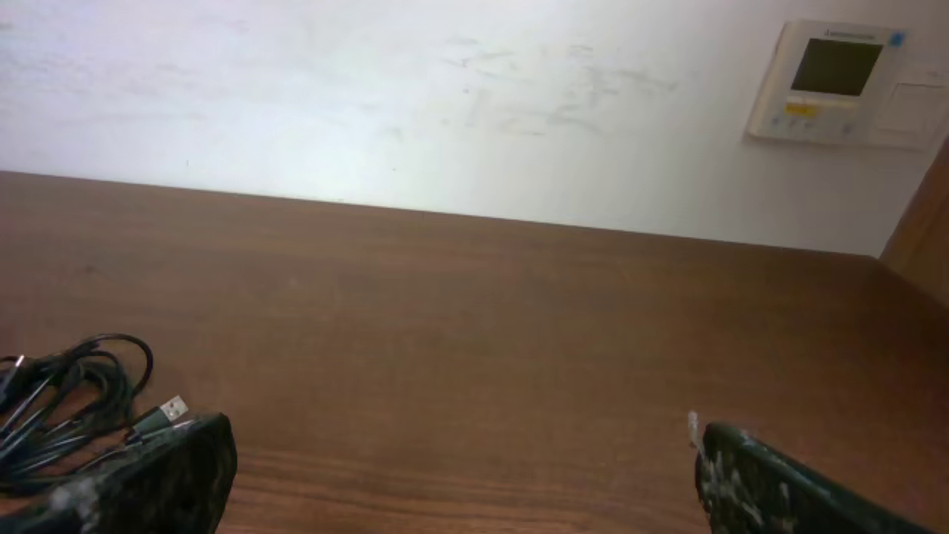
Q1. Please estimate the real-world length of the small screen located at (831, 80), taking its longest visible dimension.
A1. Roughly 0.082 meters at its longest.

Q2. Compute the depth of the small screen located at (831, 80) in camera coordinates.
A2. Estimated at 0.542 meters.

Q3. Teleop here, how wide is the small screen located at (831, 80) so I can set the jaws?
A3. Around 0.056 meters, I'd say.

